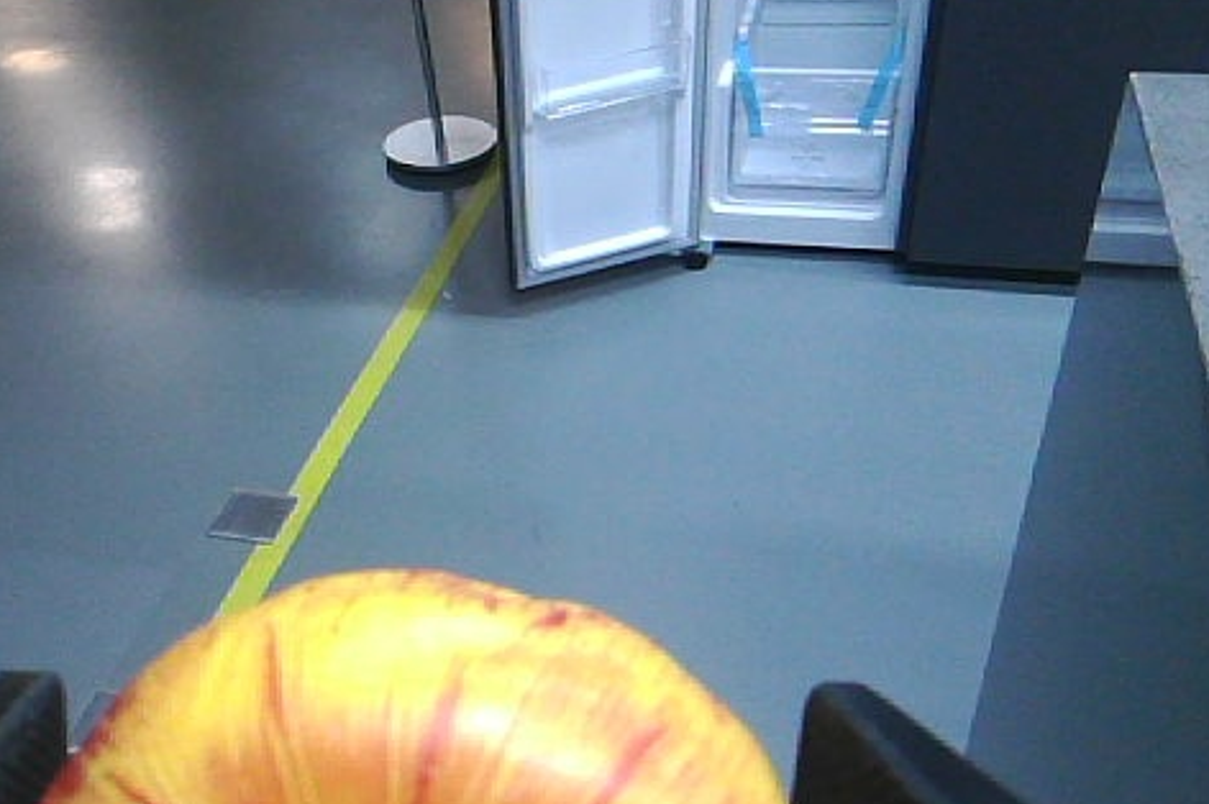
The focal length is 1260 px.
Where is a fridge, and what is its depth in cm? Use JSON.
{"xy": [708, 39], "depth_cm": 221.1}
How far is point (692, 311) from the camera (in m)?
2.343
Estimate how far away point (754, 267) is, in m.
2.438
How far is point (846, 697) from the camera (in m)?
0.114
